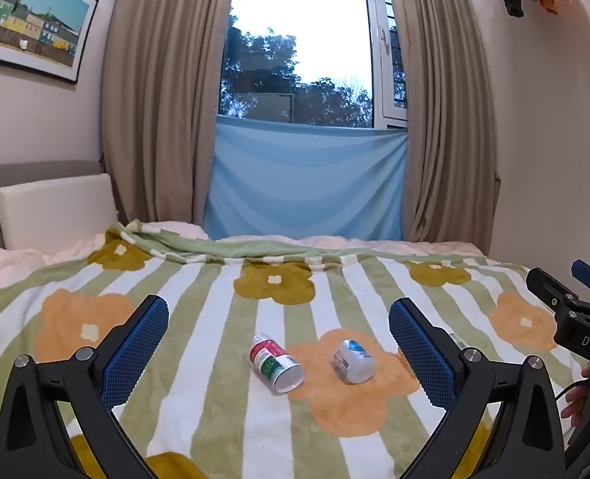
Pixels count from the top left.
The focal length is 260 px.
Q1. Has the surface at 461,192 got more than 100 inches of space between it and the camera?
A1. No

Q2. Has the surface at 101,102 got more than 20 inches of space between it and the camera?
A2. Yes

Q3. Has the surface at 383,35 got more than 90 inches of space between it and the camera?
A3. No

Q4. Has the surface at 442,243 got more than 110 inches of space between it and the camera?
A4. No

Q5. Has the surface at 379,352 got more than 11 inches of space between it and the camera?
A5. Yes

